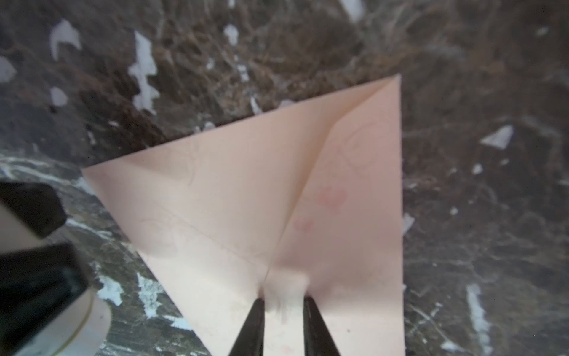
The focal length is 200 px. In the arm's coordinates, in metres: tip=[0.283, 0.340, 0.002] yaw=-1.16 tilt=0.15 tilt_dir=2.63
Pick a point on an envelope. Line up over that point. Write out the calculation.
Envelope: pixel (255, 208)
Going straight down, the gripper lands at: (280, 292)
Error right in the picture: about -0.009 m
Error up in the picture: about 0.044 m
Picture right, in the arm's axes = (cos(yaw), sin(yaw)) = (cos(-1.16), sin(-1.16)) = (0.399, -0.917)
Picture up, in the arm's axes = (-sin(yaw), cos(yaw)) = (0.917, 0.399)
Move = error right * picture right + error up * picture up = -0.009 * (0.399, -0.917) + 0.044 * (0.917, 0.399) = (0.037, 0.026) m
Goal = tip + move = (0.283, 0.340) + (0.037, 0.026) = (0.320, 0.366) m
Length of the move = sqrt(0.037^2 + 0.026^2) = 0.045 m
Lined up before the move (within 0.02 m)? 0.045 >= 0.02, so no
